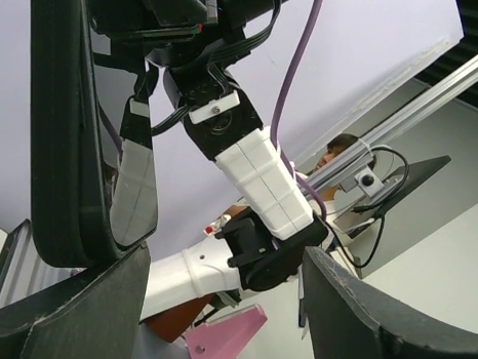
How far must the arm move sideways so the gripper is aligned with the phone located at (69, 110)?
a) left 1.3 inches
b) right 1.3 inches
a
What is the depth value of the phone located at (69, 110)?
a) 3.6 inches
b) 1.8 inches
a
